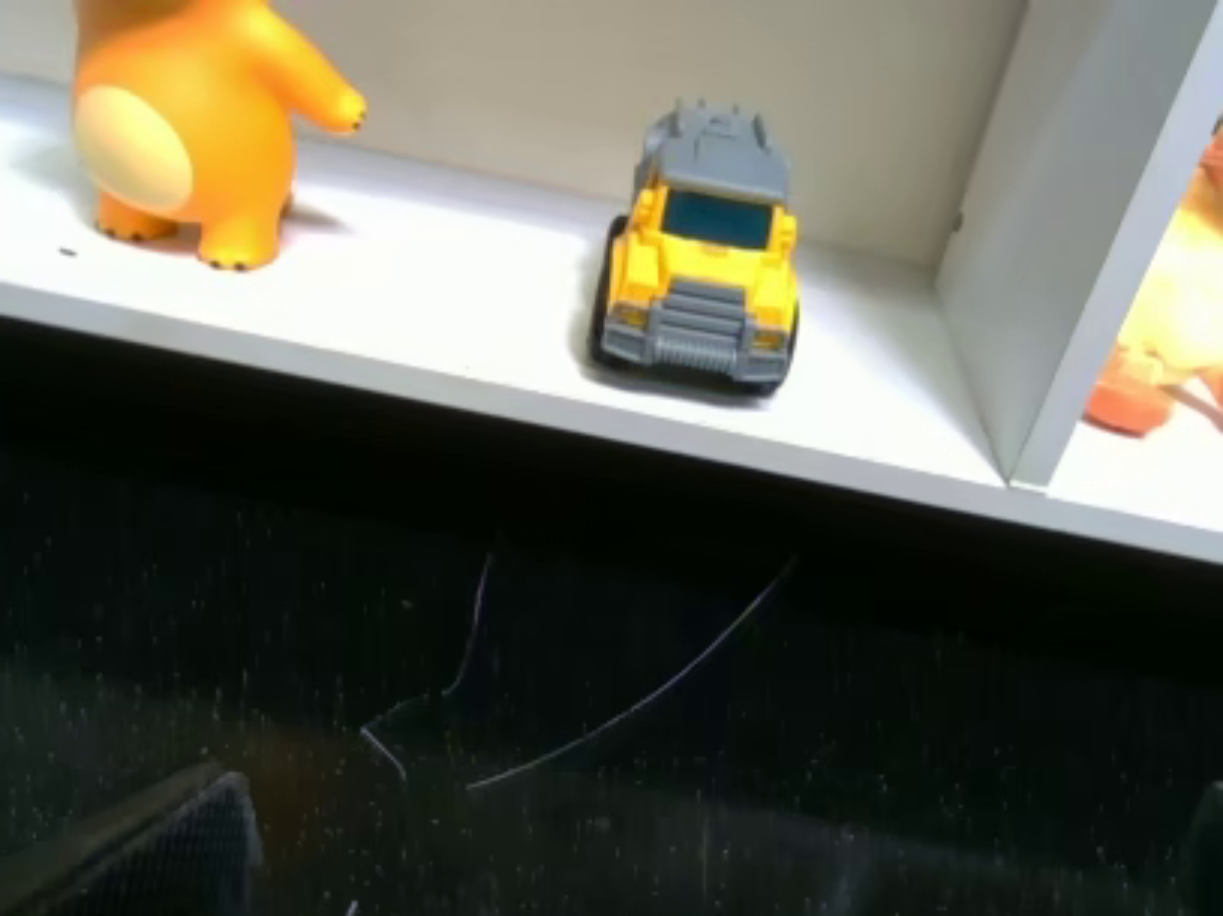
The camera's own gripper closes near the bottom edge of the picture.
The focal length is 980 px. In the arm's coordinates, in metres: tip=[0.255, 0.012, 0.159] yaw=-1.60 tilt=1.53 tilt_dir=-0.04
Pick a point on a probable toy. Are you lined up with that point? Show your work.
Probable toy: at (698, 295)
Spot straight below the gripper: below the image
Gap right in the image: about -0.003 m
Gap up in the image: about 0.220 m
Image right, in the arm's axes = (cos(yaw), sin(yaw)) = (cos(-1.60), sin(-1.60)) = (-0.029, -1.000)
Image up, in the arm's axes = (-sin(yaw), cos(yaw)) = (1.000, -0.029)
Move = gap right * image right + gap up * image up = -0.003 * (-0.029, -1.000) + 0.220 * (1.000, -0.029) = (0.220, -0.003) m
New position = tip + move = (0.255, 0.012) + (0.220, -0.003) = (0.475, 0.009) m
Distance to move = sqrt(0.220^2 + (-0.003)^2) = 0.220 m
Lined up (within 0.02 m)? 0.220 >= 0.02, so no
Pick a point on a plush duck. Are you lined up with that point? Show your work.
Plush duck: at (1179, 340)
Spot straight below the gripper: below the image
Gap right in the image: about 0.174 m
Gap up in the image: about 0.289 m
Image right, in the arm's axes = (cos(yaw), sin(yaw)) = (cos(-1.60), sin(-1.60)) = (-0.029, -1.000)
Image up, in the arm's axes = (-sin(yaw), cos(yaw)) = (1.000, -0.029)
Move = gap right * image right + gap up * image up = 0.174 * (-0.029, -1.000) + 0.289 * (1.000, -0.029) = (0.284, -0.182) m
New position = tip + move = (0.255, 0.012) + (0.284, -0.182) = (0.539, -0.170) m
Distance to move = sqrt(0.284^2 + (-0.182)^2) = 0.337 m
Lined up (within 0.02 m)? 0.337 >= 0.02, so no
